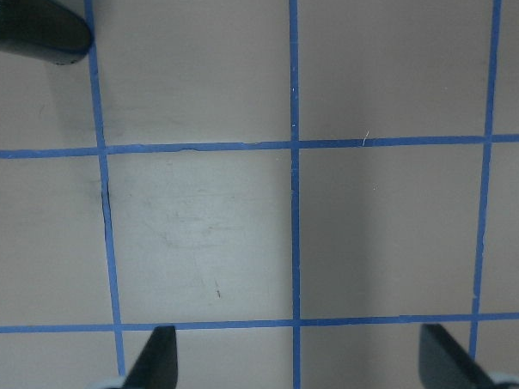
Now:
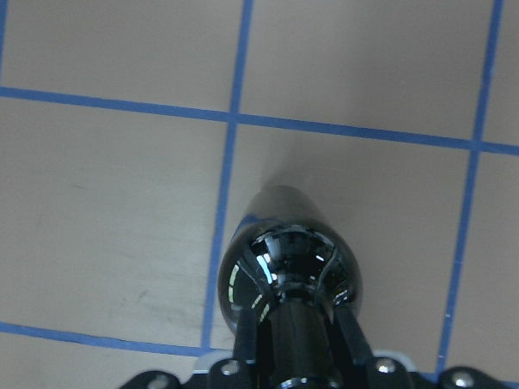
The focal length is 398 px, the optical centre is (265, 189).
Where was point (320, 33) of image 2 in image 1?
out of view
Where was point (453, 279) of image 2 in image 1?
[292, 58]
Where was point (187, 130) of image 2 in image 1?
out of view
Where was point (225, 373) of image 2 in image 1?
on the gripper
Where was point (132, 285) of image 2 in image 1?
[30, 102]
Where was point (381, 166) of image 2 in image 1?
out of view
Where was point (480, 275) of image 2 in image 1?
[314, 51]
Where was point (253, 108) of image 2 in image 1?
out of view
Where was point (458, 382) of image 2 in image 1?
on the gripper
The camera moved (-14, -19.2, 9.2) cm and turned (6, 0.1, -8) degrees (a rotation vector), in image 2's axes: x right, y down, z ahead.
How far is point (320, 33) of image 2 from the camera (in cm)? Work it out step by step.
Same point in image 1: out of view, so can't triangulate
Depth ≈ 38.8 cm
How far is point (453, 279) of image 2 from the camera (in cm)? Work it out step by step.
Same point in image 1: (292, 58)
Lens distortion: small
With the camera's turn undone = (292, 58) rotated by (-6, -0.1, 8) degrees = (305, 107)
Shift in y = 107 − 279 = -172 px
Pixels from centre = 107 − 189 = -82 px
Depth = (focal length × move down − pixels from centre × move ahead) / shift = (398 × (-19.2) − (-82) × 9.2) / (-172) = (-7641.6 − (-754.4)) / (-172) = -6887.2 / (-172) = 40.0 cm
